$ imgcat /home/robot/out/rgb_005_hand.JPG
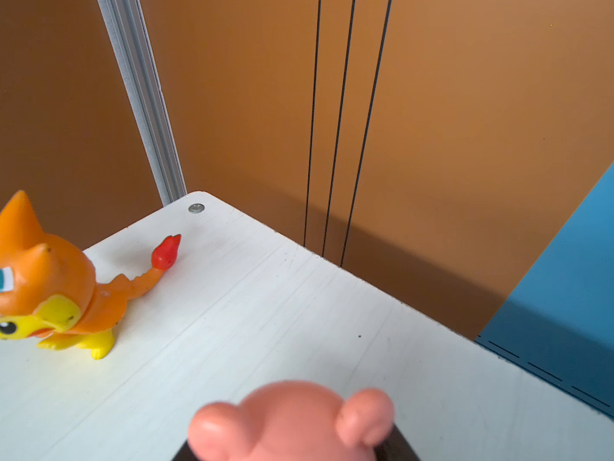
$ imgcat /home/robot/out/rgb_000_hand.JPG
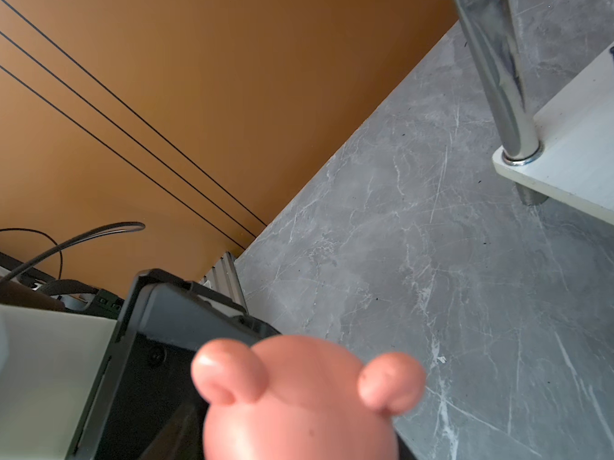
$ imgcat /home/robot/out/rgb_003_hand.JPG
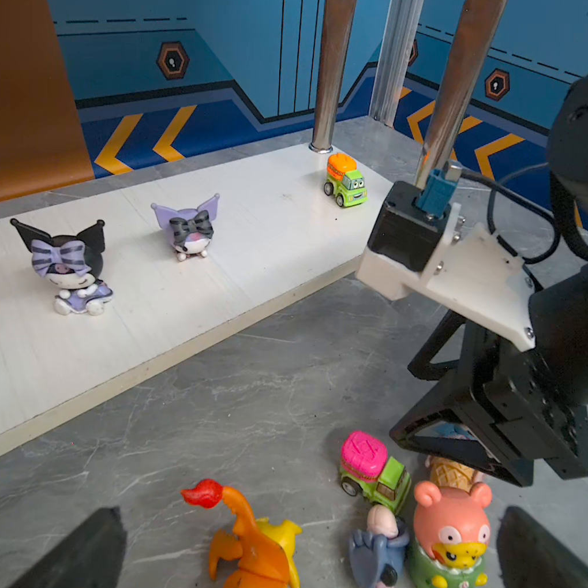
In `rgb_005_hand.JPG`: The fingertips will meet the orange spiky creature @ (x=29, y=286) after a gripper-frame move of nine centimetres to the left, three centimetres up and two centimetres forward.
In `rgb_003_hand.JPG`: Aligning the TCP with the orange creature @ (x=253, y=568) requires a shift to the left.
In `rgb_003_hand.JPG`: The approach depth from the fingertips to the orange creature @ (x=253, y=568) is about six centimetres.
